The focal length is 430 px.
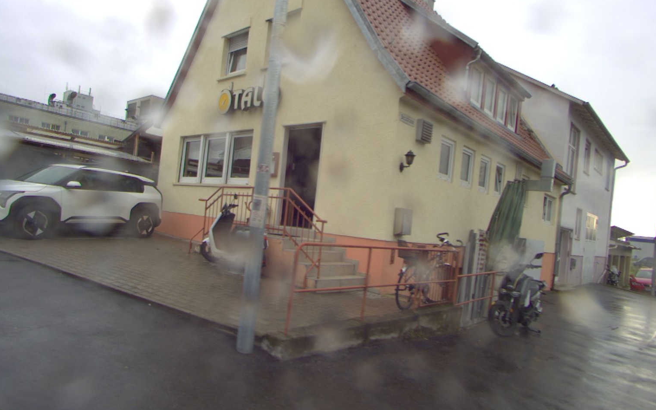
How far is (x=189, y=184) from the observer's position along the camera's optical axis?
1170 cm

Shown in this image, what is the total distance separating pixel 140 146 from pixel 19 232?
257 inches

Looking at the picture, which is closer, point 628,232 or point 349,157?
point 349,157

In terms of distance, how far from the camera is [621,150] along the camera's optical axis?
22.8 meters

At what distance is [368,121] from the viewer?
804 cm

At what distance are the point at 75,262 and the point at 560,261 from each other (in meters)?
17.9

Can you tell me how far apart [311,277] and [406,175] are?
2568 millimetres

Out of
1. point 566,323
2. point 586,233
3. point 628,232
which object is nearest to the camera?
point 566,323

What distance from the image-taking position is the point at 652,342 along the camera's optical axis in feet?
29.0

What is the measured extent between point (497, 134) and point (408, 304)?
537 cm

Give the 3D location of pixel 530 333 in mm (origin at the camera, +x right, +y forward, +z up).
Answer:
(3614, 7872, -2214)

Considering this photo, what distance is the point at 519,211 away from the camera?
9367mm

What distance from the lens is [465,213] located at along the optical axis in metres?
10.0

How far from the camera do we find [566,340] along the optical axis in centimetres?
773

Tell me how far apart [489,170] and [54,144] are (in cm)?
1151

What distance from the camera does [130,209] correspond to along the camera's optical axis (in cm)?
998

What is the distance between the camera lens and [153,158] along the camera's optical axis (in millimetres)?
13257

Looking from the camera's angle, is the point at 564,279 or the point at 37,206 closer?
the point at 37,206

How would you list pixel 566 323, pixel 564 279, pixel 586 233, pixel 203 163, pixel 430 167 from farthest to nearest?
pixel 586 233 > pixel 564 279 > pixel 203 163 > pixel 566 323 > pixel 430 167

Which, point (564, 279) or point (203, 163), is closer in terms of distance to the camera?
point (203, 163)

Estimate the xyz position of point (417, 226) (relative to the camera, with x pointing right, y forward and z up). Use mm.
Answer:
(1712, 8354, -404)

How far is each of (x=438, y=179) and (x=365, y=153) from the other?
1830 millimetres

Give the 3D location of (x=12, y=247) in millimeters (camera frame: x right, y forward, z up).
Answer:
(-5486, 7063, -708)
